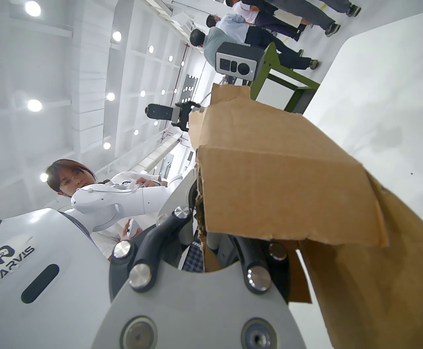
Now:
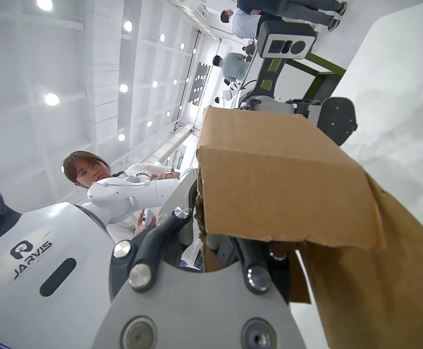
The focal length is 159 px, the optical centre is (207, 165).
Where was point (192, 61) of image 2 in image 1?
[180, 73]
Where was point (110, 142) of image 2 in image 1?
[94, 150]
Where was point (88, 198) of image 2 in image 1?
[72, 204]
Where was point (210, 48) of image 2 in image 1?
[197, 62]
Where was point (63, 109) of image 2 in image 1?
[46, 116]
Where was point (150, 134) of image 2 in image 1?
[137, 142]
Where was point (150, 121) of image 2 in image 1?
[137, 130]
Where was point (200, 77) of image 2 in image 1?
[188, 88]
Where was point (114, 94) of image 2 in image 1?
[100, 102]
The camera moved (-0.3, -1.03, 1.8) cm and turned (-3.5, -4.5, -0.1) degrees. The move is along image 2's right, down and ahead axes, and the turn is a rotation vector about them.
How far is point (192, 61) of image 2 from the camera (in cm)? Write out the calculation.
Match in image 1: (180, 73)
Lens distortion: small
With the camera's turn undone = (180, 73) rotated by (3.5, 4.5, 0.1) degrees = (192, 61)
Shift in x = 192 − 192 = 0 px, too small to triangulate
Depth by eye ≈ 631.4 cm
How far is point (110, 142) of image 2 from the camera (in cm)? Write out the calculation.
Match in image 1: (94, 150)
Lens distortion: small
With the camera's turn undone = (94, 150) rotated by (3.5, 4.5, 0.1) degrees = (111, 141)
Shift in x = 111 − 110 = 1 px, too small to triangulate
Depth by eye ≈ 445.9 cm
